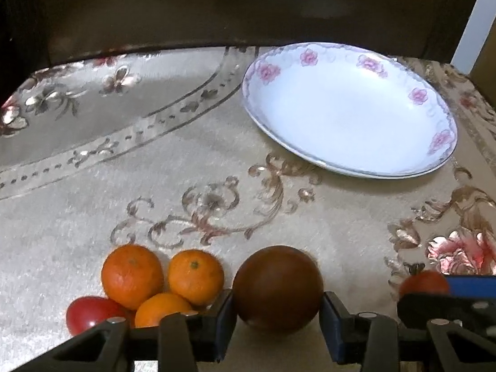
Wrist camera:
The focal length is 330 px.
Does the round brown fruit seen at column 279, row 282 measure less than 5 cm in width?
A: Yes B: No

A

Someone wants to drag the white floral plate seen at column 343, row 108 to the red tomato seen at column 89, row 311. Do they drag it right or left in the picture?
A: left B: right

A

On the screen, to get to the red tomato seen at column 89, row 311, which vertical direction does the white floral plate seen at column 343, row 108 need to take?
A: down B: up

A

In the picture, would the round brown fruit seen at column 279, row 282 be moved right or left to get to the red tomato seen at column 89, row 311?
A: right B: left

B

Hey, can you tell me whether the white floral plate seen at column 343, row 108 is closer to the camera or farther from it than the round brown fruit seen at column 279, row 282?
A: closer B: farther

B

